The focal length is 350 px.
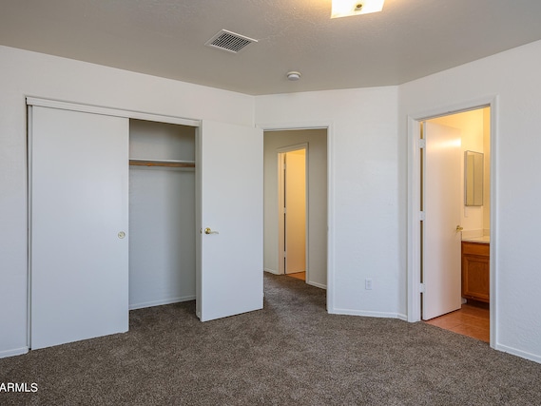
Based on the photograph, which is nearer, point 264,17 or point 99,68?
point 264,17

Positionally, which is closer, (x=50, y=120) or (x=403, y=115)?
(x=50, y=120)

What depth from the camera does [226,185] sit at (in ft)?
12.0

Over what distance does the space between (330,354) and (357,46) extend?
7.88 feet

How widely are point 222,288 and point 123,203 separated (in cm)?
128

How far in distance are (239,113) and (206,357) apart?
2.50 meters

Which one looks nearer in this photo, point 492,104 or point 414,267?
point 492,104

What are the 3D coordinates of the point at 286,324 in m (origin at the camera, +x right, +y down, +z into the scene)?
(0.16, 1.18, 3.41)

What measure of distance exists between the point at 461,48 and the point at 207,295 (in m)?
3.10

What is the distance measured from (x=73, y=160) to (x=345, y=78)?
259 cm

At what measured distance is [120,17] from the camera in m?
2.32

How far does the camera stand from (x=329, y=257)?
12.6 feet

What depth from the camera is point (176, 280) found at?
165 inches

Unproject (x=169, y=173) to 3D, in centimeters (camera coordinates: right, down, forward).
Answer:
(-117, -34, 411)

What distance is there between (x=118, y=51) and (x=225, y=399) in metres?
2.68

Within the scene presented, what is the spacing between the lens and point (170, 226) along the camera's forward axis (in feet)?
13.6

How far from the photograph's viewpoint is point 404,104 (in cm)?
357

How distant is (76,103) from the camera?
3011mm

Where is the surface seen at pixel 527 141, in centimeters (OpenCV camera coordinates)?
(197, -47, 269)

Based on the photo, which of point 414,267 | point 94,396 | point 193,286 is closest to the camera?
point 94,396

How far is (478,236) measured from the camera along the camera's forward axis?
433 cm

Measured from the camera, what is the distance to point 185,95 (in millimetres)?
3574

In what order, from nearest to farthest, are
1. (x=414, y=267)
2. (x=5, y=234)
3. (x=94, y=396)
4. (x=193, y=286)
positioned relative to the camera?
(x=94, y=396) → (x=5, y=234) → (x=414, y=267) → (x=193, y=286)
